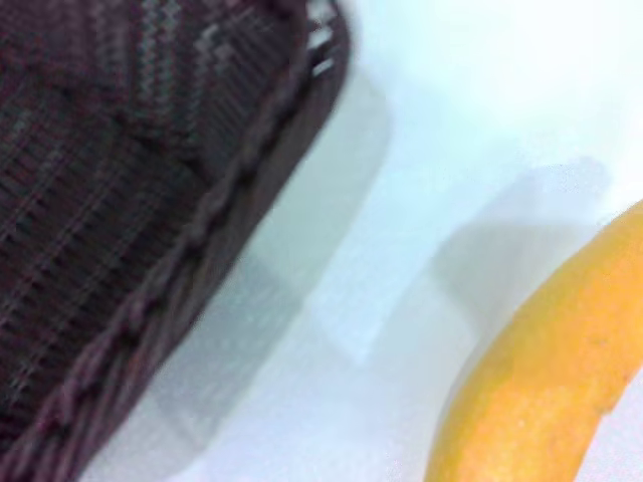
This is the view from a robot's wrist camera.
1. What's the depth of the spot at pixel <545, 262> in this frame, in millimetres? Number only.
256
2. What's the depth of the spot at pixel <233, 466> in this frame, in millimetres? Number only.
234
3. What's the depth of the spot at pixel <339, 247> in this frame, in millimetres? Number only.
254
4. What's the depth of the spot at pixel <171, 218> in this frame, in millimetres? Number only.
242
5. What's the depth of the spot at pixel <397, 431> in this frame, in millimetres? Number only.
239
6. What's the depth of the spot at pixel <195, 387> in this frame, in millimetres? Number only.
241
